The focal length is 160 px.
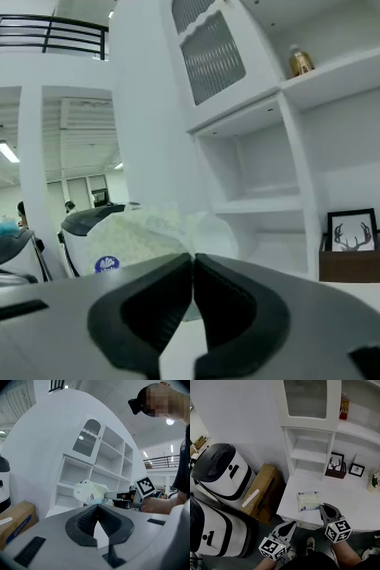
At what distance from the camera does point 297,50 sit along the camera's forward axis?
0.34m

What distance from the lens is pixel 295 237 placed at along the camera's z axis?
533 millimetres

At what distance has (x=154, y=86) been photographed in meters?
1.03

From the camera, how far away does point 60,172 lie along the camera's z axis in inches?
173.09

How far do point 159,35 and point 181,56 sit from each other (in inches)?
32.61

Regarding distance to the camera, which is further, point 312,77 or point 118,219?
point 312,77

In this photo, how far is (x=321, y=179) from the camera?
0.45 metres

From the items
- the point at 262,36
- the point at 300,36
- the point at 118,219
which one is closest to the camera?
the point at 118,219

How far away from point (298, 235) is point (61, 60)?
8.327ft

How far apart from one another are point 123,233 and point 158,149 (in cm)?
103.9

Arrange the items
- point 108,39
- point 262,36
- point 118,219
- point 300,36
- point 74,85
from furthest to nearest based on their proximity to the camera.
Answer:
point 108,39
point 74,85
point 300,36
point 262,36
point 118,219

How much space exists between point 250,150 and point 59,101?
7.841 ft

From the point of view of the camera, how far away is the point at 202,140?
49.6 centimetres

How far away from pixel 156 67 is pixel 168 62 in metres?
0.16

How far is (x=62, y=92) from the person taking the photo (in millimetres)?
1394

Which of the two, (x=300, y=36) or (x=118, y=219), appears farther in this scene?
(x=300, y=36)

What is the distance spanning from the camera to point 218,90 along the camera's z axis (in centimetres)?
38.1

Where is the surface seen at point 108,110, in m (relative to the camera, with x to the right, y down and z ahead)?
(-1.319, -1.247, 2.307)

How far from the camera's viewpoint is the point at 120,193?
5.25 metres

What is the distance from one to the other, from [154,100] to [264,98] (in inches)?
37.86

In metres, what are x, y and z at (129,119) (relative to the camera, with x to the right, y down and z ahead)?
(-0.578, -0.655, 1.411)

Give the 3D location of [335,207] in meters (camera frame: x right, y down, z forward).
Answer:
(0.471, 0.066, 0.426)

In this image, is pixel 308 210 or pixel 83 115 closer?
pixel 308 210
